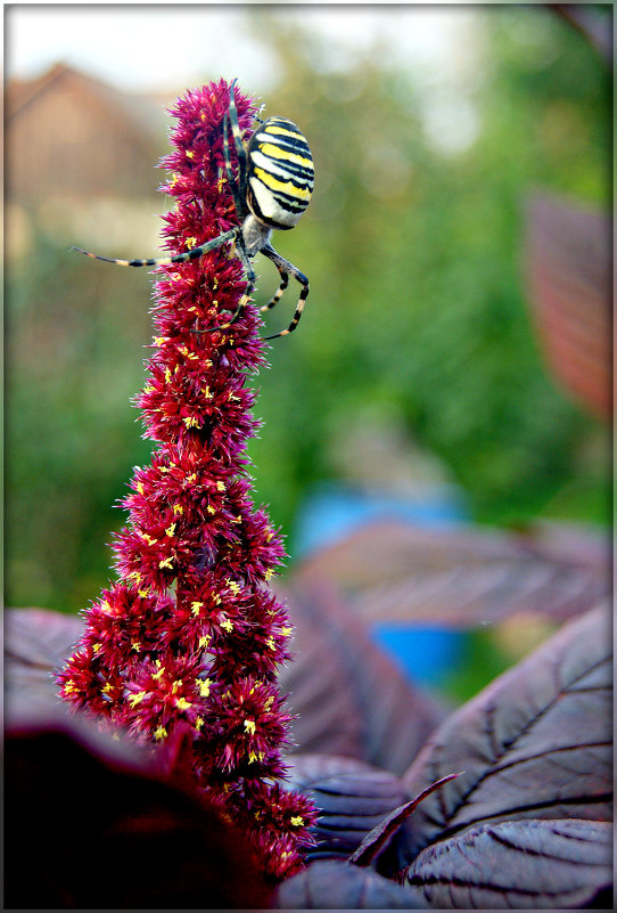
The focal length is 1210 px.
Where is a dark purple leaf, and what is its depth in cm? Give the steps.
Location: (463, 573)
Edge pixels: (297, 571), (609, 576)
Apparent size = √((609 − 297)² + (576 − 571)²) = 312 px
Physical size ≈ 5.3 cm
Distance = focal length × physical size ÷ apparent size = 1210 × 5.3 ÷ 312 = 20.6 cm
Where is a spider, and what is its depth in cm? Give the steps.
Location: (256, 205)
Edge pixels: (222, 328), (284, 119)
Apparent size = √((284 − 222)² + (328 − 119)²) = 218 px
Physical size ≈ 2.4 cm
Distance = focal length × physical size ÷ apparent size = 1210 × 2.4 ÷ 218 = 13.3 cm
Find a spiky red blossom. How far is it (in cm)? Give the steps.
Location: (200, 531)
Edge pixels: (189, 92), (269, 873)
Apparent size = √((269 − 189)² + (873 − 92)²) = 785 px
Physical size ≈ 7.1 cm
Distance = focal length × physical size ÷ apparent size = 1210 × 7.1 ÷ 785 = 10.9 cm
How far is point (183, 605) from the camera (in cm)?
10.8
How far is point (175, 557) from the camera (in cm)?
10.8
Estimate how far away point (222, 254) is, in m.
0.11
